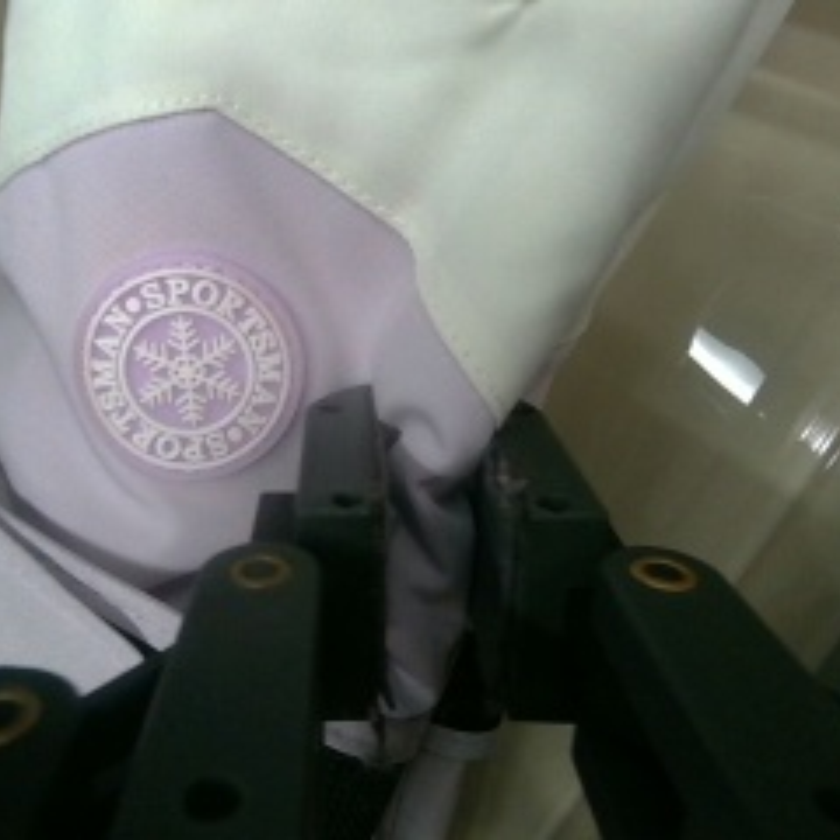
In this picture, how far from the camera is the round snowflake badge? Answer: 8.7 cm.
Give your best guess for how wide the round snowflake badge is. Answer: 2.5 cm.
